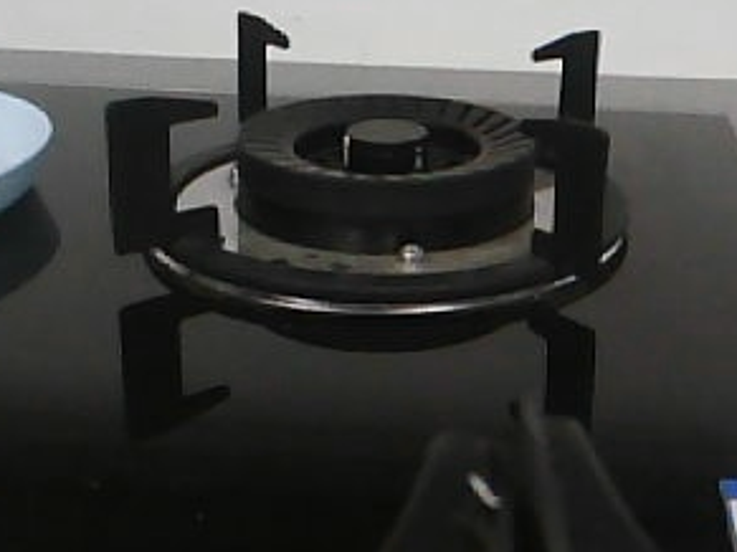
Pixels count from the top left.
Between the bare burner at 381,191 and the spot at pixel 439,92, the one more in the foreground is the bare burner at 381,191.
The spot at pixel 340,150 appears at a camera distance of 47cm.
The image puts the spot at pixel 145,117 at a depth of 39cm.
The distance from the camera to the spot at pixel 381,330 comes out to 38cm.
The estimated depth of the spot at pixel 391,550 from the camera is 9cm.
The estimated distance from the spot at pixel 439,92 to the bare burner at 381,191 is 28cm.
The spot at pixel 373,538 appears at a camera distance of 28cm.
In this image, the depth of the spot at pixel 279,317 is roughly 39cm.
